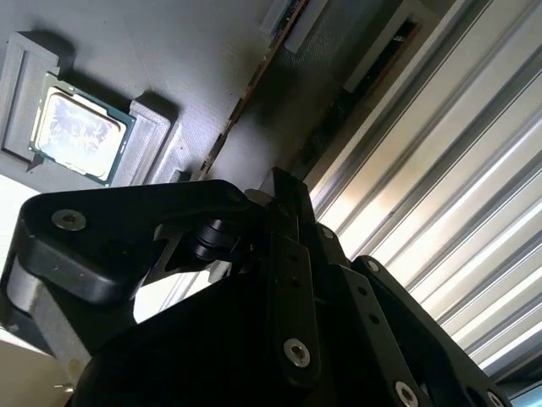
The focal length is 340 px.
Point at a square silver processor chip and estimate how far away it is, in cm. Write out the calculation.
Position in the image: (78, 135)
Edges: (40, 118), (118, 149)
Size in the image = √((118 − 40)² + (149 − 118)²) = 84 px
Actual size ≈ 3.3 cm
Depth = focal length × actual size ÷ size in the image = 340 × 3.3 ÷ 84 = 13.4 cm
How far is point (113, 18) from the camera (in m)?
0.13
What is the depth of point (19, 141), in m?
0.14
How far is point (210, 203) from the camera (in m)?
0.10
